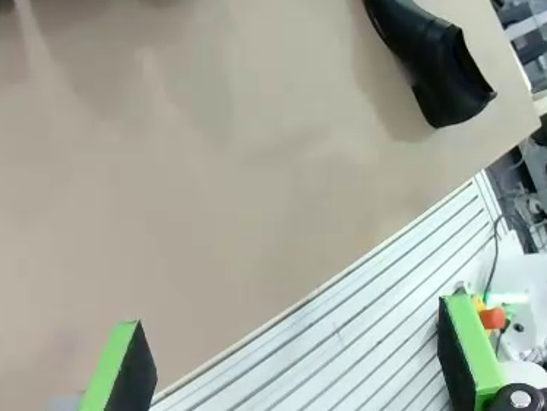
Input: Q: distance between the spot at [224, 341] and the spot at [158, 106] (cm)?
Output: About 23.2 cm apart.
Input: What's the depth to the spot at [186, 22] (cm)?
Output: I'd estimate 53.4 cm.
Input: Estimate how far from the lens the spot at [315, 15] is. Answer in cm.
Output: That's 65.0 cm.
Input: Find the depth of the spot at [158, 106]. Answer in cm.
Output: Depth: 49.7 cm.
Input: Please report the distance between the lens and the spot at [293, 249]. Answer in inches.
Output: Its depth is about 21.9 in.
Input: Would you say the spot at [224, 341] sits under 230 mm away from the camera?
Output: no
